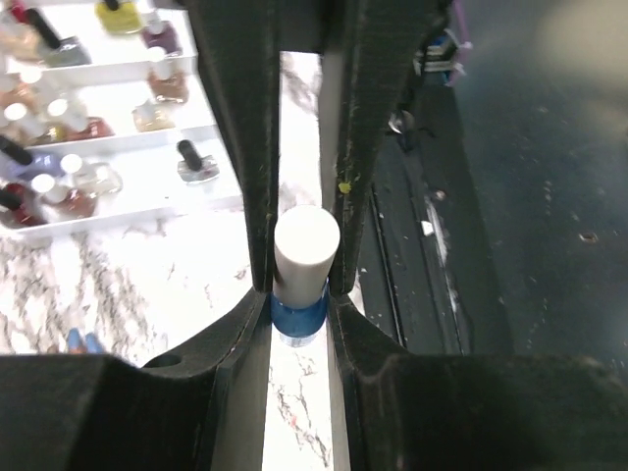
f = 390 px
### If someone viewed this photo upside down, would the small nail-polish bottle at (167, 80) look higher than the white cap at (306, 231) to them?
No.

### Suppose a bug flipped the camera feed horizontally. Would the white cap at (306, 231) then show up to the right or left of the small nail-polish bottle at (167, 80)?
Left.

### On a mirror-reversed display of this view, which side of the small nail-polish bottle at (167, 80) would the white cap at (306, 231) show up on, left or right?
Left.

